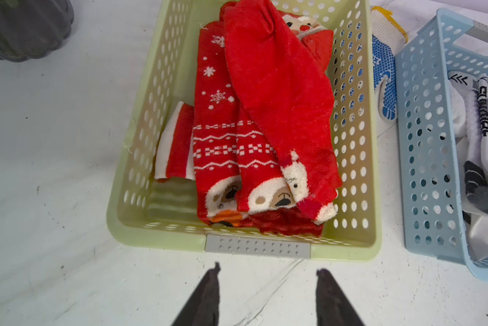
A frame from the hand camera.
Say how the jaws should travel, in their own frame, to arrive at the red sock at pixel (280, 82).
right 0.01 m, then up 0.03 m, then forward 0.18 m
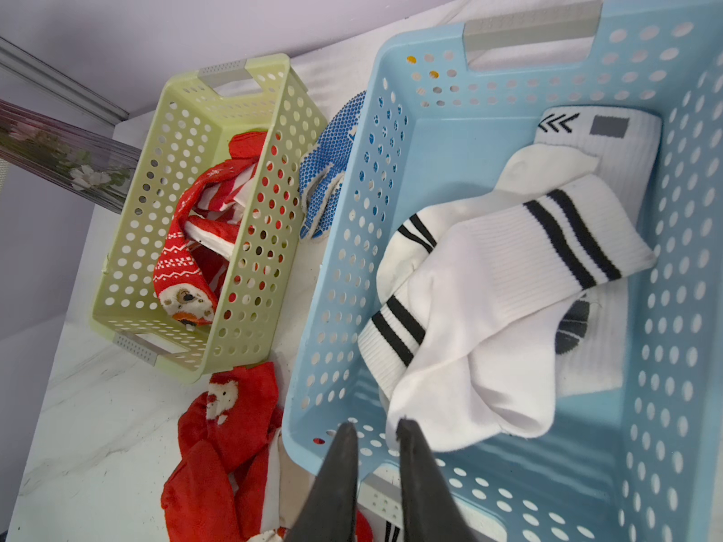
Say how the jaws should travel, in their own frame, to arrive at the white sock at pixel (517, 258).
right 0.09 m, then up 0.00 m, then forward 0.12 m
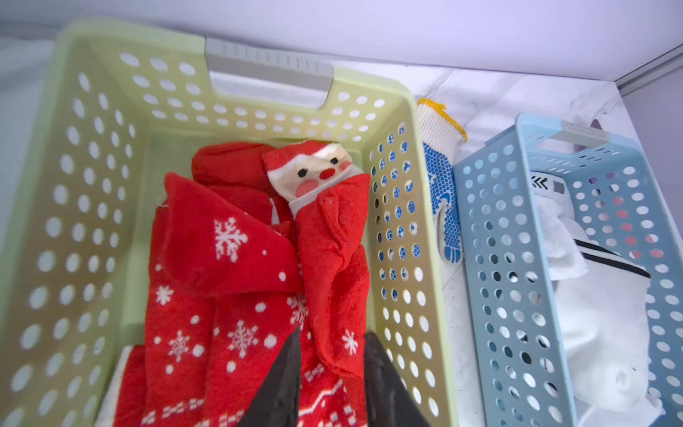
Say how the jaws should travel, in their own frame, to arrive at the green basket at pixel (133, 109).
left 0.14 m, then up 0.07 m, then forward 0.12 m
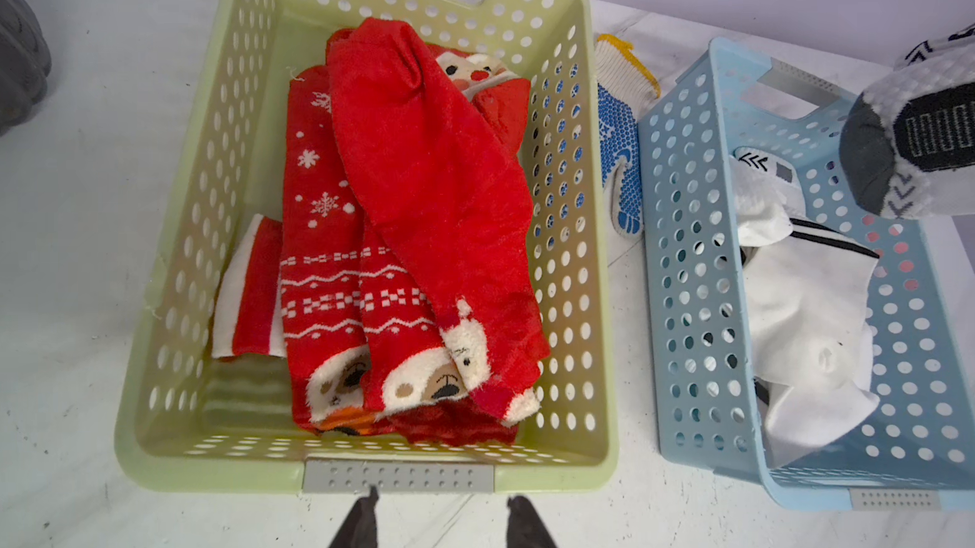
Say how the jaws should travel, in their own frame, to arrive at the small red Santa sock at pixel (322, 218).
left 0.07 m, then up 0.01 m, then forward 0.16 m
